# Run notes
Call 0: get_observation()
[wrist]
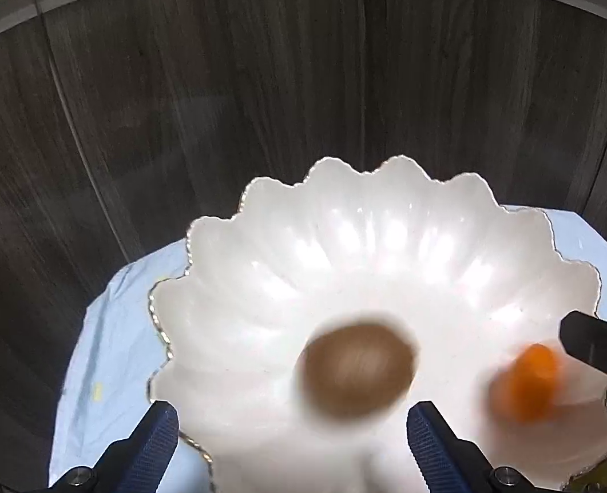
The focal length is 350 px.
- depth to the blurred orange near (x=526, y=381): 16.1 centimetres
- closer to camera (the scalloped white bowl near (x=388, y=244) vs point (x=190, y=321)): Point (x=190, y=321)
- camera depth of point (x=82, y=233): 32.2 centimetres
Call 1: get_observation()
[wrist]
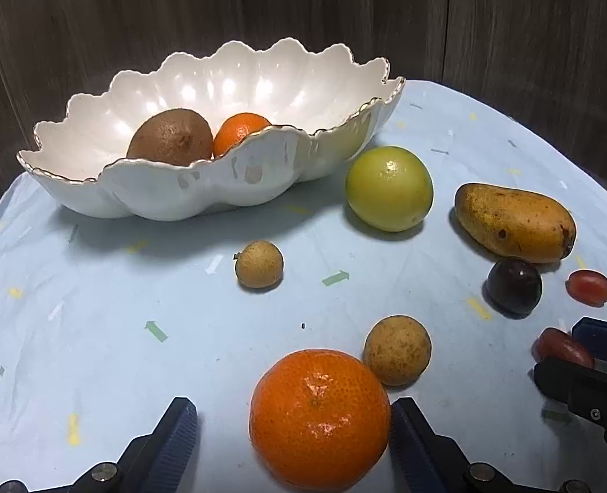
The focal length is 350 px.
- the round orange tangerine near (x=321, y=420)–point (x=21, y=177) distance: 40.6 centimetres
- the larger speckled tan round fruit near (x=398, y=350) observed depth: 11.7 centimetres
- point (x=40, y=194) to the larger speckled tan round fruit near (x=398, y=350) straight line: 32.5 centimetres
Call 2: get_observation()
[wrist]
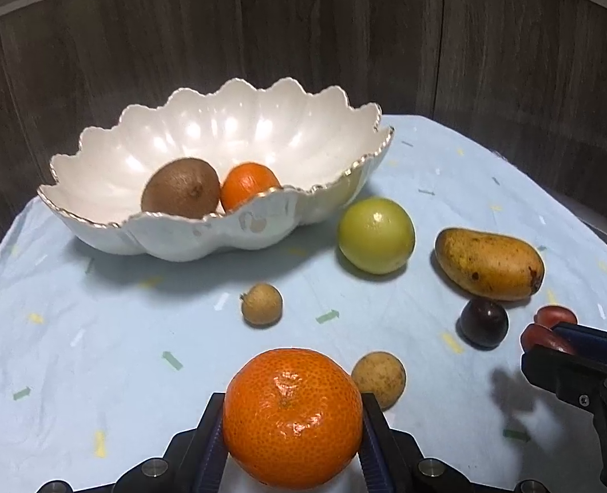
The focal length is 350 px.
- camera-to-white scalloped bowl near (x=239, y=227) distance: 18.3 centimetres
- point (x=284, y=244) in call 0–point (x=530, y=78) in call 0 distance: 38.3 centimetres
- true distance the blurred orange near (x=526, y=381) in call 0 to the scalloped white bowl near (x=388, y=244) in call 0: 15.2 centimetres
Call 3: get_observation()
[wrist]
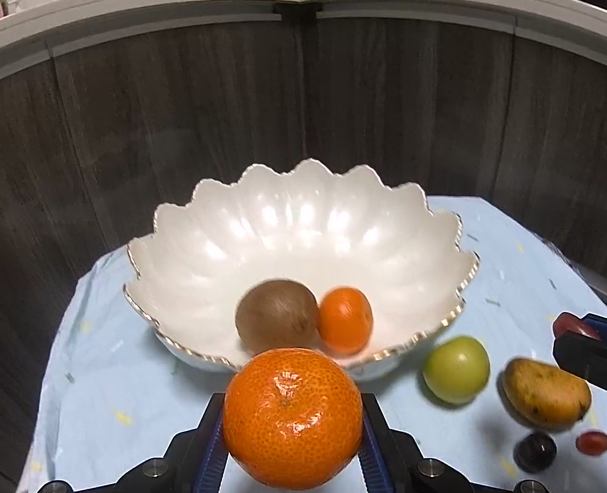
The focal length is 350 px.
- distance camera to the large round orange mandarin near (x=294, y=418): 8.4 centimetres
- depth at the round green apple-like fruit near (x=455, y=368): 19.8 centimetres
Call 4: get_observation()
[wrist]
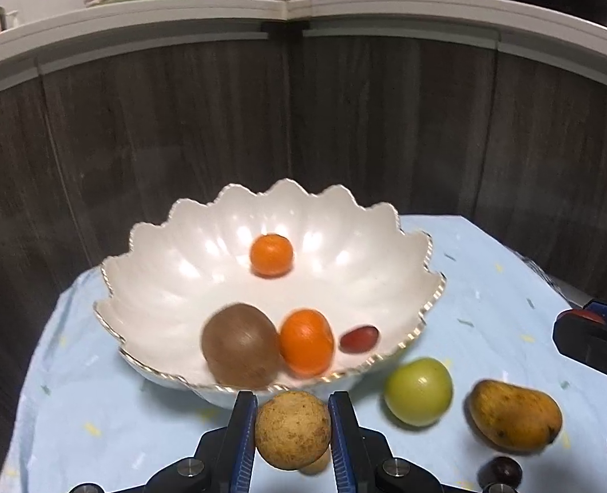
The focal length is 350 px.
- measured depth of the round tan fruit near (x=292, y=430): 9.6 centimetres
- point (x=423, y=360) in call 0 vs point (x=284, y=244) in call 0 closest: Point (x=423, y=360) in call 0
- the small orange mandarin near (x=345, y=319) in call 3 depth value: 22.9 centimetres
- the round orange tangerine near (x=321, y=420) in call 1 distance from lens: 8.6 centimetres
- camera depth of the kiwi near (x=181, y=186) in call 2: 20.1 centimetres
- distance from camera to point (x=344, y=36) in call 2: 50.5 centimetres
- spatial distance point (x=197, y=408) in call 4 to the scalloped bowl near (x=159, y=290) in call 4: 13.1 centimetres
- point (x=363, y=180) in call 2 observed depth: 22.0 centimetres
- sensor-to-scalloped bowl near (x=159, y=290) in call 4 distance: 31.3 centimetres
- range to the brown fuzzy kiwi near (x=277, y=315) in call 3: 21.2 centimetres
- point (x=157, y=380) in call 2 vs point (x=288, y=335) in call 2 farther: Point (x=288, y=335) in call 2
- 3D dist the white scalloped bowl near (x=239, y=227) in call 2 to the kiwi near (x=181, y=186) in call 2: 5.2 centimetres
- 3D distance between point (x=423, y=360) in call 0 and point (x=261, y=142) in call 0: 35.1 centimetres
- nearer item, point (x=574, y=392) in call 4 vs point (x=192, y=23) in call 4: Point (x=574, y=392) in call 4
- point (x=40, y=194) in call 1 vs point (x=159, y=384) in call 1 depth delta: 13.2 centimetres
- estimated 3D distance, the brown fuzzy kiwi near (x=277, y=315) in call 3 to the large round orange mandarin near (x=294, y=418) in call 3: 12.9 centimetres
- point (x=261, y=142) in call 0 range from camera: 45.6 centimetres
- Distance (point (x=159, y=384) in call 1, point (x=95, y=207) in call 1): 10.2 centimetres
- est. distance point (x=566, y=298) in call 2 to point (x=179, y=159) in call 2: 28.4 centimetres
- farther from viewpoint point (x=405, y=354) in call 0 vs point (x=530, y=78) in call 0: Point (x=530, y=78) in call 0
